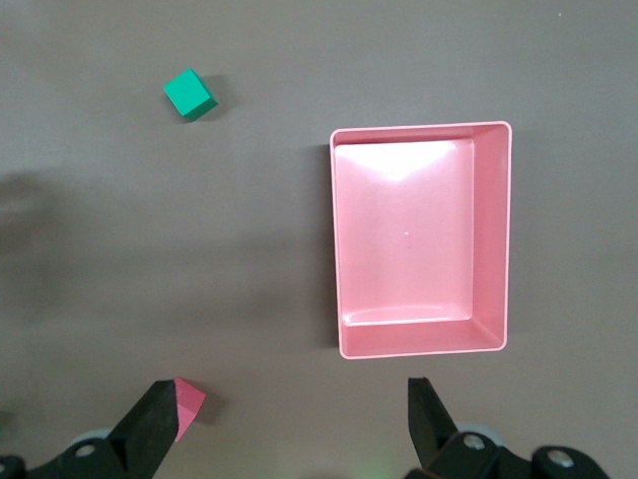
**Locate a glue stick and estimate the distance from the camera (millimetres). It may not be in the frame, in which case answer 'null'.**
null

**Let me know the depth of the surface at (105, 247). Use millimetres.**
632

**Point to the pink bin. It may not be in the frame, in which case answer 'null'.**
(422, 240)

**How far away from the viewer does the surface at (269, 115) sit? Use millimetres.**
600

